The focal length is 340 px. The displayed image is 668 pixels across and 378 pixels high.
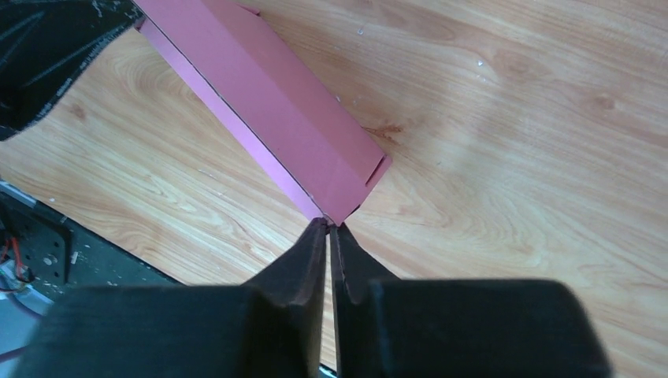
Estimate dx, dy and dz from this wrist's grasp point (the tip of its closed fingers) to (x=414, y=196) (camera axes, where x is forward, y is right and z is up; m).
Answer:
(0.067, 0.060, 0.012)

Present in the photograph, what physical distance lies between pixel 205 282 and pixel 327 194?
0.206 metres

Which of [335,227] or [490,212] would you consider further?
[490,212]

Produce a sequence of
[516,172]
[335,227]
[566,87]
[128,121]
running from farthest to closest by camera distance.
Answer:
1. [128,121]
2. [516,172]
3. [566,87]
4. [335,227]

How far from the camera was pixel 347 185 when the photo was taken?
0.504 feet

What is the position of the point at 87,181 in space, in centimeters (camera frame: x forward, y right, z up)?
(30.9, -22.4, 0.5)

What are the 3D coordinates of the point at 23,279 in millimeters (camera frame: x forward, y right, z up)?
(376, -345, -103)

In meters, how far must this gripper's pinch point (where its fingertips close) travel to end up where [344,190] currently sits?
0.021

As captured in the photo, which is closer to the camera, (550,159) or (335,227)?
(335,227)

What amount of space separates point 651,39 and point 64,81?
26.3 cm

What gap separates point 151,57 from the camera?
24.6 centimetres

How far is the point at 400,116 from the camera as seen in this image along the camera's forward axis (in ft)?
0.667

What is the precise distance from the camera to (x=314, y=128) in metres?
0.155

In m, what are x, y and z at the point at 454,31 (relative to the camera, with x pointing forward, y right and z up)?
(0.180, 0.067, 0.084)

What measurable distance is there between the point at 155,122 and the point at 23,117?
124 mm

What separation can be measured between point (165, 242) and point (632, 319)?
34.2 cm

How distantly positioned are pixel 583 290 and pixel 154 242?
1.079ft

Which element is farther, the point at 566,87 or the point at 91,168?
the point at 91,168

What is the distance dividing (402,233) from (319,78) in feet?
0.375

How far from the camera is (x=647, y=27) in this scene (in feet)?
0.511

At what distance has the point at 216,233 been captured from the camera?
27.9 cm

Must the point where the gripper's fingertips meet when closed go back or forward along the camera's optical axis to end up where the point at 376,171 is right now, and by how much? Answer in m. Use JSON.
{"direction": "forward", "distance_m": 0.032}

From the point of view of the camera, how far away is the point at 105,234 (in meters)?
0.324

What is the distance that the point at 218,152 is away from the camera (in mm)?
253

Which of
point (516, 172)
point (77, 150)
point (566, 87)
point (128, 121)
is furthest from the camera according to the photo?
point (77, 150)

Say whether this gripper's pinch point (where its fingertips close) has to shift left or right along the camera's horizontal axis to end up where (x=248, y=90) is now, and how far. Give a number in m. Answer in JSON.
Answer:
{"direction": "left", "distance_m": 0.030}

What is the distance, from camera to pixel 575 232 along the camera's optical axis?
0.192 meters
